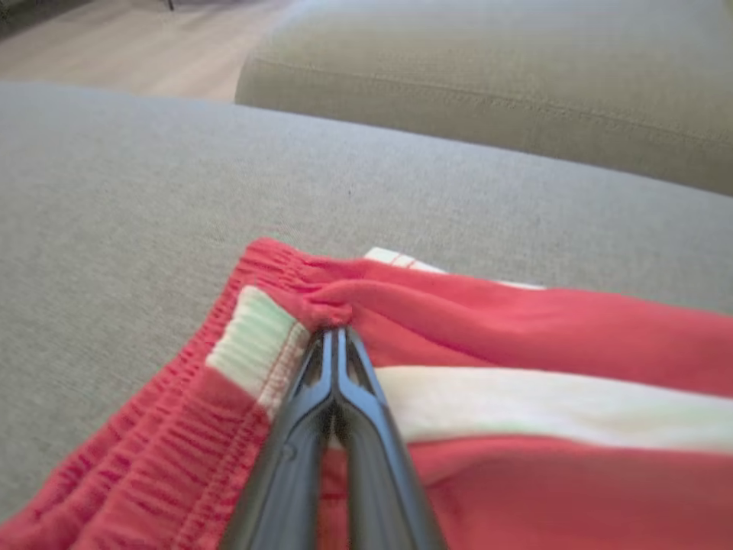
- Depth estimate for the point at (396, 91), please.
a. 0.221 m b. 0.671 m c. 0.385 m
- c. 0.385 m
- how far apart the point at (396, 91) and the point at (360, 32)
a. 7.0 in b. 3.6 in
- b. 3.6 in
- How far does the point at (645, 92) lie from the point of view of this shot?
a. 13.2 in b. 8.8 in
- a. 13.2 in
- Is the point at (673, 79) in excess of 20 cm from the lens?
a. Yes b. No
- a. Yes
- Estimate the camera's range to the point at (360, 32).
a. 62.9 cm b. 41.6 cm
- b. 41.6 cm
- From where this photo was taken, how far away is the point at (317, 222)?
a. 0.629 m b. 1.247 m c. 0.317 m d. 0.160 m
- d. 0.160 m
